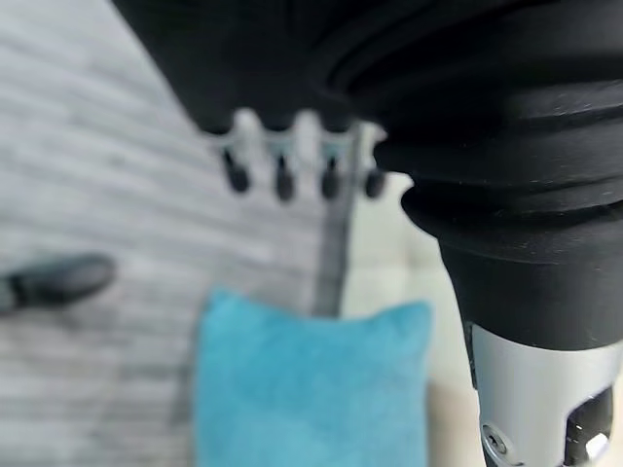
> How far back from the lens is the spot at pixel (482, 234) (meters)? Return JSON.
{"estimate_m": 0.067}
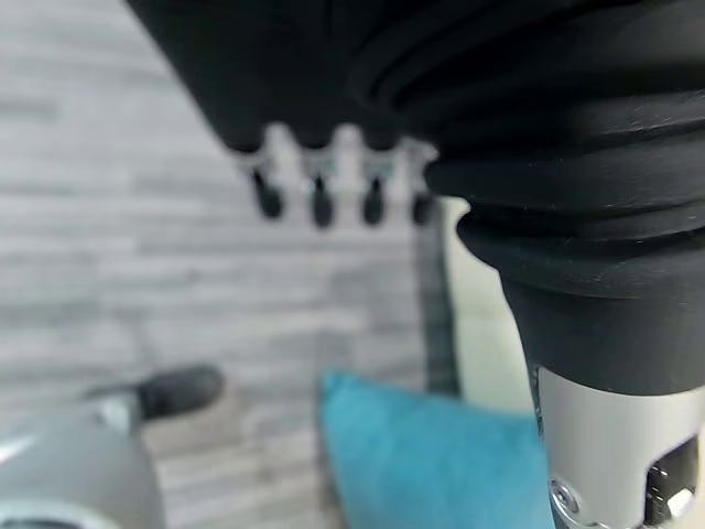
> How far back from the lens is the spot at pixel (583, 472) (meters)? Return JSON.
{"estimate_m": 0.092}
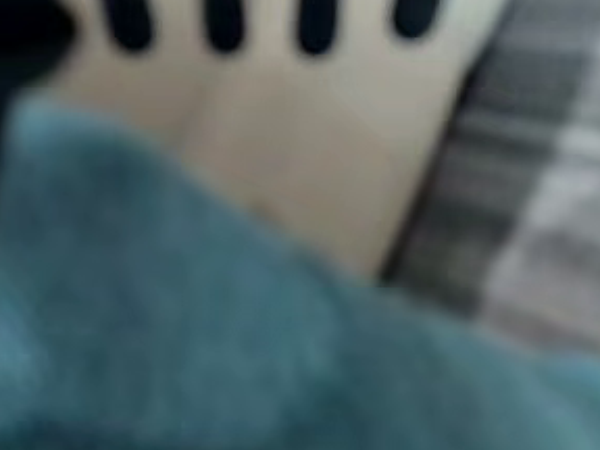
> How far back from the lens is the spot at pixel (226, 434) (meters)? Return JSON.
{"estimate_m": 0.126}
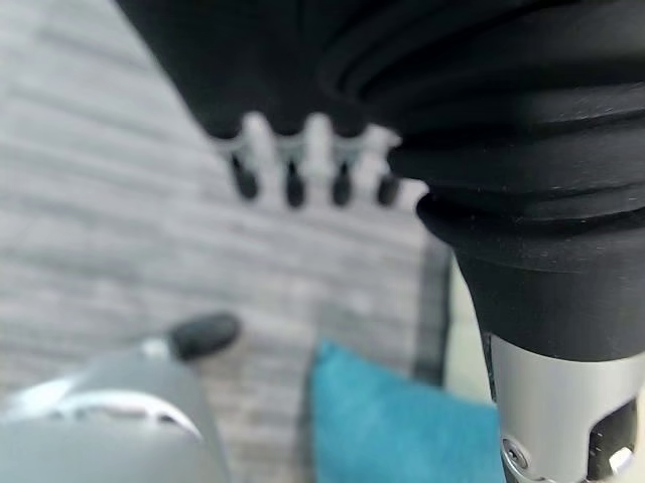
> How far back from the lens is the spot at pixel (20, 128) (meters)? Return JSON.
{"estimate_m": 0.497}
